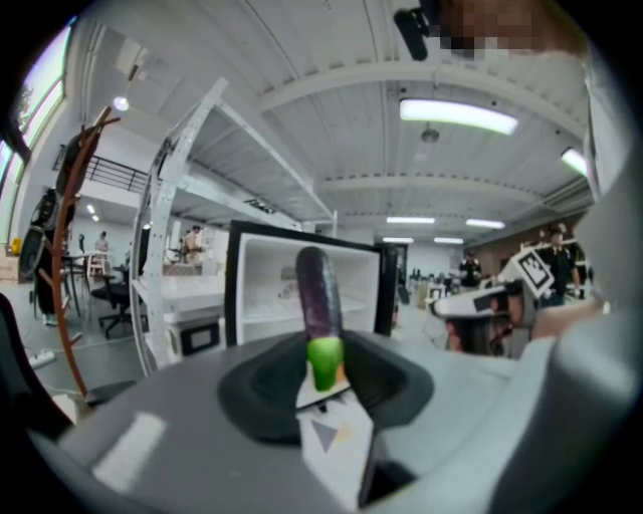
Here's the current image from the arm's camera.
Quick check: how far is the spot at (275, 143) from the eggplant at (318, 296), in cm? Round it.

214 centimeters

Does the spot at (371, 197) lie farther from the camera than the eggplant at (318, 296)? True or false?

true

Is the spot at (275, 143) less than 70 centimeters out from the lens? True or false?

false

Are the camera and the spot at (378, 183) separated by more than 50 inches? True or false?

true

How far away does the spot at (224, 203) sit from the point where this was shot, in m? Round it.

0.55 meters

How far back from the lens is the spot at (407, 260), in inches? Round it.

201 inches

